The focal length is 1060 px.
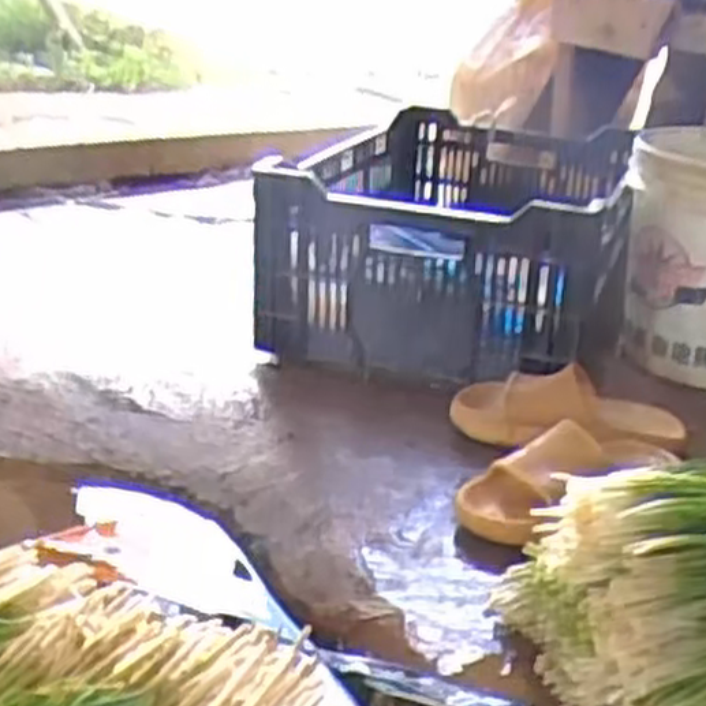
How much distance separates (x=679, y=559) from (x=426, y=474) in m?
0.43

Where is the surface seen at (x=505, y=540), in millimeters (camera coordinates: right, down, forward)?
(139, 170, 952)

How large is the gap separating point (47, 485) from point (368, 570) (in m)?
0.36

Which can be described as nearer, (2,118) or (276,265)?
(276,265)

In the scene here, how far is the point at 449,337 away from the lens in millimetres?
1298

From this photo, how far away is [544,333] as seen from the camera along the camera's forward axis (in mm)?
1234

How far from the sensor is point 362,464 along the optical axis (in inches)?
43.55

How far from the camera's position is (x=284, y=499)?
1034mm

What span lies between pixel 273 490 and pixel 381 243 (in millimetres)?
363

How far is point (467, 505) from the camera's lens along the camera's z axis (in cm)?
96.5

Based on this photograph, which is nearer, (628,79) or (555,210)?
(555,210)

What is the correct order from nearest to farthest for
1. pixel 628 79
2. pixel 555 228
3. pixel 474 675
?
pixel 474 675, pixel 555 228, pixel 628 79

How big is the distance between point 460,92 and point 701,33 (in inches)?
21.90

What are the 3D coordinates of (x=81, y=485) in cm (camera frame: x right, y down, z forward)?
(-26.6, 13.1, 106.8)

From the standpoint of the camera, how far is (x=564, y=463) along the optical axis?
38.94 inches

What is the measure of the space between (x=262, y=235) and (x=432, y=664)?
0.60m

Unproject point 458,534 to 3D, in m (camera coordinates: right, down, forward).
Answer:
(0.096, 0.167, 0.964)

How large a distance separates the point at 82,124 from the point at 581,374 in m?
1.71

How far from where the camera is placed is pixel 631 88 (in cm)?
221.0

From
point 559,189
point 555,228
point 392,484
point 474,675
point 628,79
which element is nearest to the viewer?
point 474,675

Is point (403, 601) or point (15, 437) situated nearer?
point (403, 601)

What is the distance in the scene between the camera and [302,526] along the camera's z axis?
3.280 feet

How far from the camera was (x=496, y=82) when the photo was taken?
216.0 cm
